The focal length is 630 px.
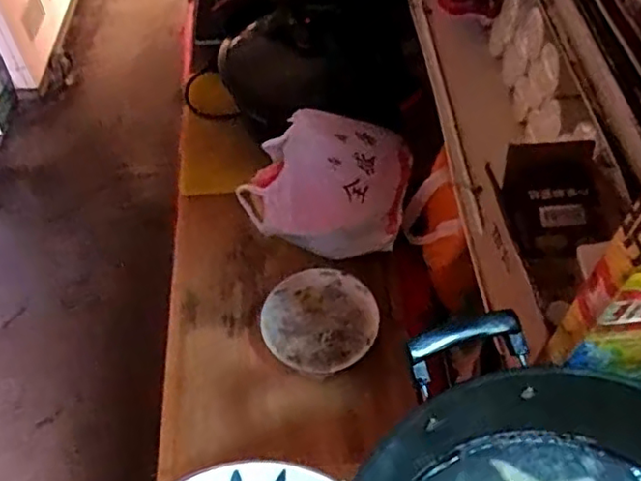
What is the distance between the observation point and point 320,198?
3.334 feet

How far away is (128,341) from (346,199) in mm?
868

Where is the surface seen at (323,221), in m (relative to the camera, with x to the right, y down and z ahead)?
(0.005, -0.031, 1.017)

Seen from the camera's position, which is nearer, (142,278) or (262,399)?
(262,399)

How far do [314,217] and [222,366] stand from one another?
27.9cm

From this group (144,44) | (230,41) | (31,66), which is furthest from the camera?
(144,44)

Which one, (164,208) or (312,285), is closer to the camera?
(312,285)

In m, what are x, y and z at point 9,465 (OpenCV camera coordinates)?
(-0.748, 0.539, 1.517)

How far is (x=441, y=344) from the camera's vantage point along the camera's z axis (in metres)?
0.517

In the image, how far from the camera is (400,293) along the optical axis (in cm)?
101.6

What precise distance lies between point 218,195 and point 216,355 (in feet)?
1.103

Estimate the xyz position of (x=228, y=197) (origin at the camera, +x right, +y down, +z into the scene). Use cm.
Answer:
(-17.5, -8.1, 120.6)

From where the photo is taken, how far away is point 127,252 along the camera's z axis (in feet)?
6.034

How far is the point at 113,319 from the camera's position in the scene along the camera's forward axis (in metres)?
1.684

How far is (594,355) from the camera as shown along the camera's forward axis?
496mm

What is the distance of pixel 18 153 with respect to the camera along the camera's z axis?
7.756 feet

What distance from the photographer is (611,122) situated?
0.453m

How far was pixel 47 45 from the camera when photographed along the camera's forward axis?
87.69 inches

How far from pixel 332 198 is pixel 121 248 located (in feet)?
3.408

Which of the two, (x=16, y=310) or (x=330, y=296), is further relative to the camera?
(x=16, y=310)

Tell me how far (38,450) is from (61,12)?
4.989 ft

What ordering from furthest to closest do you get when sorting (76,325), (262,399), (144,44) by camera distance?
(144,44)
(76,325)
(262,399)

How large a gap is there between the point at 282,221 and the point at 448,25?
0.427 metres
